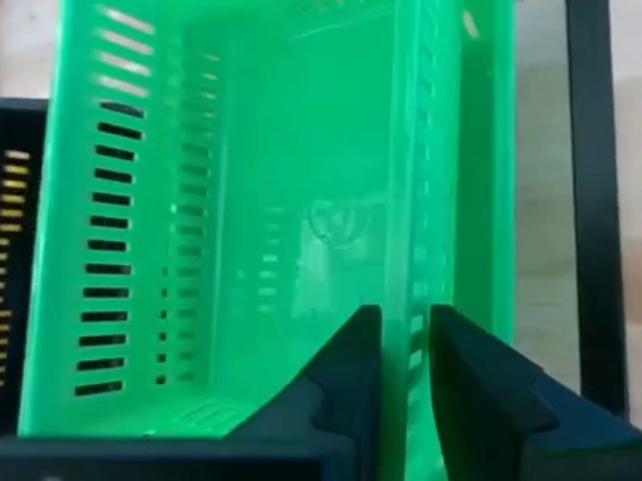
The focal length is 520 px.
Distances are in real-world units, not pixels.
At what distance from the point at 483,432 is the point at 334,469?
45mm

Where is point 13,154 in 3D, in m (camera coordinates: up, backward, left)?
(0.040, -0.249, 0.143)

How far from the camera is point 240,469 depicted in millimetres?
35

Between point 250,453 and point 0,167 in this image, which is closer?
point 250,453

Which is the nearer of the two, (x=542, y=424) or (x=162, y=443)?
(x=162, y=443)

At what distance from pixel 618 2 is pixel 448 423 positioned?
29.6cm

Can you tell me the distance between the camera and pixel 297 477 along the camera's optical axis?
3.4 centimetres

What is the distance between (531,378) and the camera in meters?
0.07

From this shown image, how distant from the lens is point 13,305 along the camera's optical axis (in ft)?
0.84

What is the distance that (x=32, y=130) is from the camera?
0.818ft

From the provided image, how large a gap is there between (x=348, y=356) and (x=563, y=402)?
0.03 meters

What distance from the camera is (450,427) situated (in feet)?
0.29

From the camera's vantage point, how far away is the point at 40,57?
574 millimetres

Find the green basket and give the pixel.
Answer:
(248, 191)

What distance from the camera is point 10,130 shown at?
9.64 inches

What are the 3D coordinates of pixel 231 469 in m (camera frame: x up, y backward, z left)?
(-0.015, -0.035, 0.006)

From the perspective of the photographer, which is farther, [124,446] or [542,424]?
[542,424]
